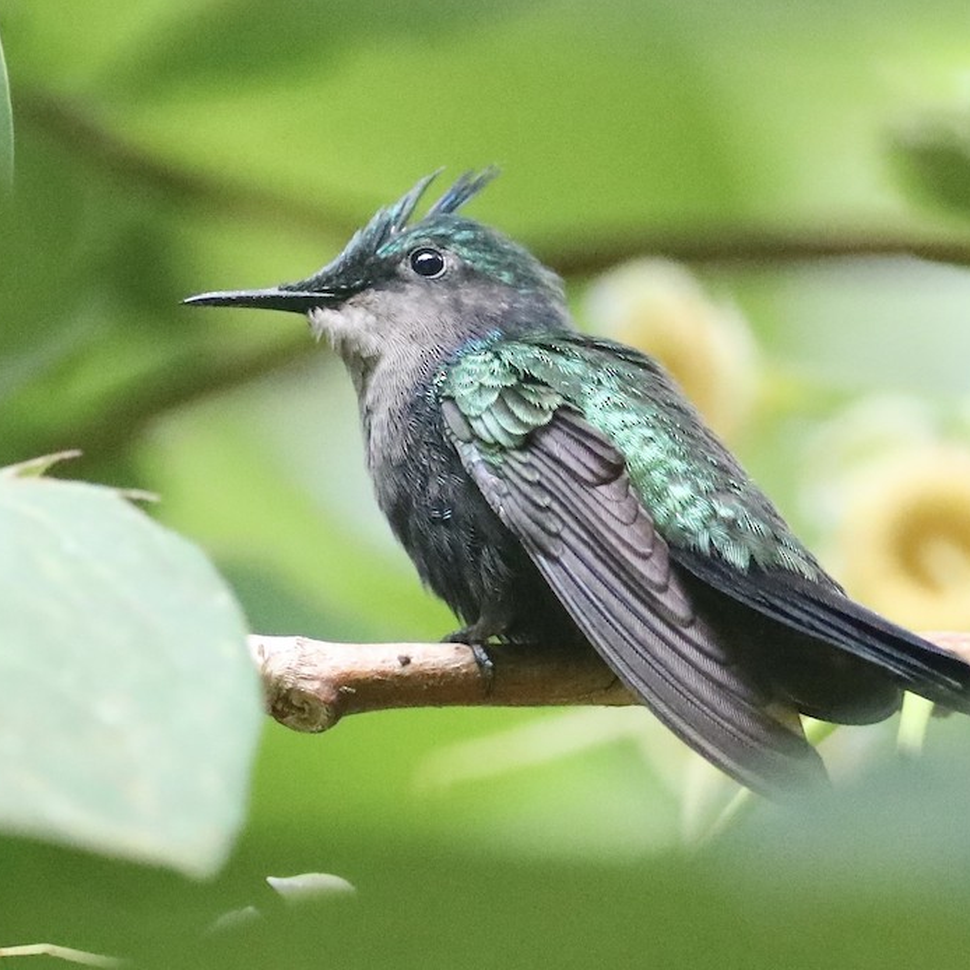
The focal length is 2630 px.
[INFO] the hummingbird grip opening: 30 millimetres
[INFO] range to the yellow flower at (949, 534): 233 millimetres
[INFO] sensor-to-hummingbird distance: 235 millimetres
